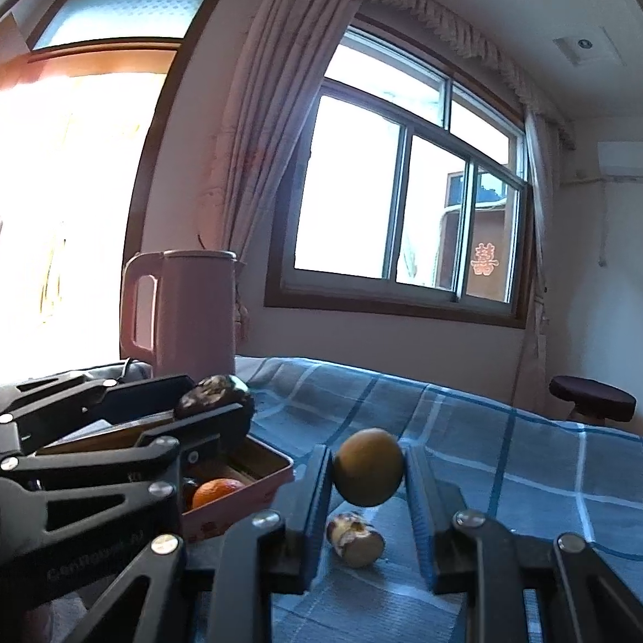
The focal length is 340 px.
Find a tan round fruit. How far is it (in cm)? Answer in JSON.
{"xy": [367, 473], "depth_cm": 11.1}
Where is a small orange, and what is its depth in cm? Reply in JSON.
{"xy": [210, 491], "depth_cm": 20.8}
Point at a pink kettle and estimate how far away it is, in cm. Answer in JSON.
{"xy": [192, 314], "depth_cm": 42.8}
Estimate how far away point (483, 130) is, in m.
1.816
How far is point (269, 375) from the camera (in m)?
0.540
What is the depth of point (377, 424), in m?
0.435
